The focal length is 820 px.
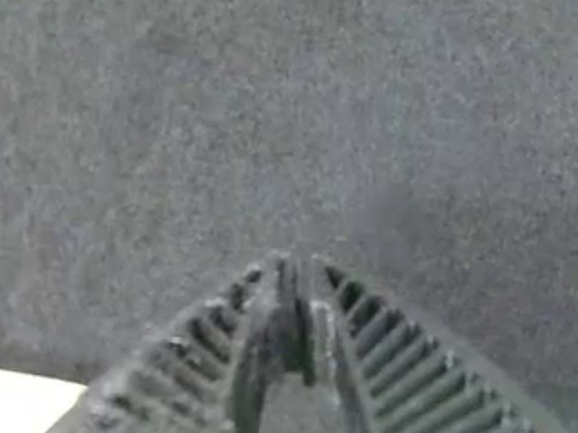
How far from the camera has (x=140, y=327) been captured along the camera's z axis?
157 millimetres

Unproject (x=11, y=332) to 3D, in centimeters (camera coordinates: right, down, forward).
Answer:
(-5.0, 2.1, 15.8)

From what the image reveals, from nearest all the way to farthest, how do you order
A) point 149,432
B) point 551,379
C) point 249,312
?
1. point 149,432
2. point 249,312
3. point 551,379

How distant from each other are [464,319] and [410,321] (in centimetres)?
4.7

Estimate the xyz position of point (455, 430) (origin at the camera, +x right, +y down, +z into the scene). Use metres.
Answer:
(0.019, 0.024, 0.094)

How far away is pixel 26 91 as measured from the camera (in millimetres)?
162

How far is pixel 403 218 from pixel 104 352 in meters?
0.061

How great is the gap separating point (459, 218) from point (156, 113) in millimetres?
62

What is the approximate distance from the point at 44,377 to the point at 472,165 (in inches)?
3.44

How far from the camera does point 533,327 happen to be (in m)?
0.153

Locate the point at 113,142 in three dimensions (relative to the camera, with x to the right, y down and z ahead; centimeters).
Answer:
(-3.3, -1.4, 16.0)

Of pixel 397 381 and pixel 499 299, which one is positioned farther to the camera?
pixel 499 299

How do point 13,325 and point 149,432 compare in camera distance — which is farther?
point 13,325

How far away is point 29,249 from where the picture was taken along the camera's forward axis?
15.9 centimetres

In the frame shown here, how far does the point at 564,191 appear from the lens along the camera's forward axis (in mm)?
155

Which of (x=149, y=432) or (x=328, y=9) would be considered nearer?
(x=149, y=432)

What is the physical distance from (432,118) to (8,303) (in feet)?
0.284

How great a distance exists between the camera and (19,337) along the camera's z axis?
0.518ft

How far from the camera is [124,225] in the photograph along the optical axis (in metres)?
0.159

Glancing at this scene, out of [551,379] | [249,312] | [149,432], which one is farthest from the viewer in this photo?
[551,379]

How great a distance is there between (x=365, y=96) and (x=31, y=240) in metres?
0.068

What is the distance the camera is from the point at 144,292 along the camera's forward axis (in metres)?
0.157

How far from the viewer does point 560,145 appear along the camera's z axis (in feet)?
0.511
